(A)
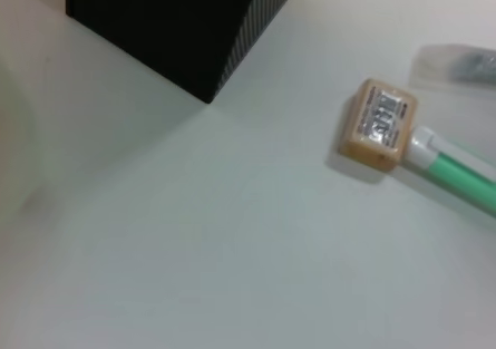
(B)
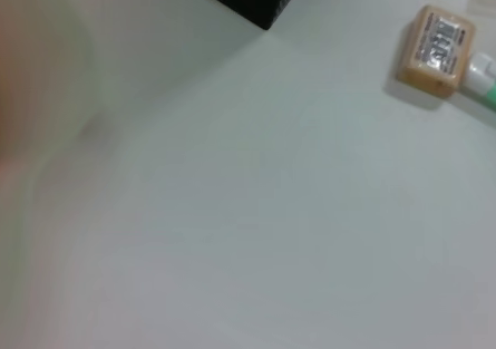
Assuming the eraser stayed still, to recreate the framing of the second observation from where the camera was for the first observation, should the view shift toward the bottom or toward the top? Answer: toward the bottom
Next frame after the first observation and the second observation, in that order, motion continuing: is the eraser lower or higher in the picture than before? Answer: higher
